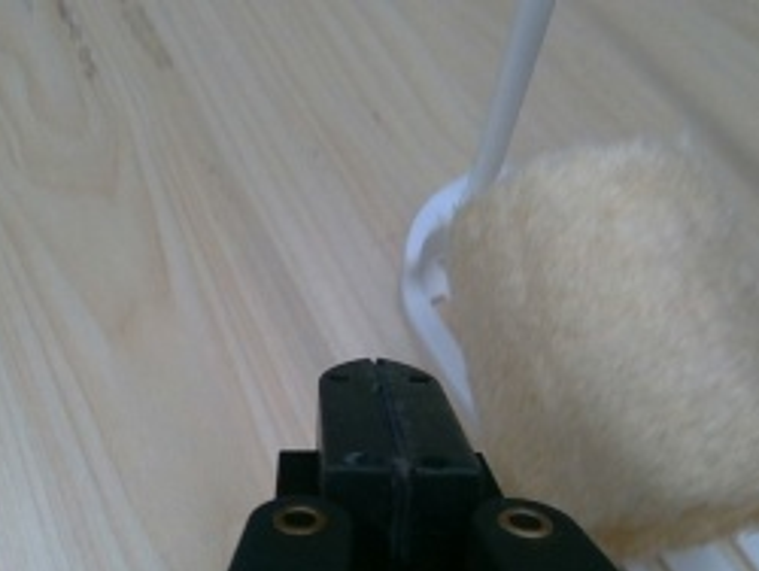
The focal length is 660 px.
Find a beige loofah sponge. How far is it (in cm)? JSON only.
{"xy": [663, 423], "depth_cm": 11.6}
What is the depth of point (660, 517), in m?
0.118
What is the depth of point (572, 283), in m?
0.127
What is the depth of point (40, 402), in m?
0.178
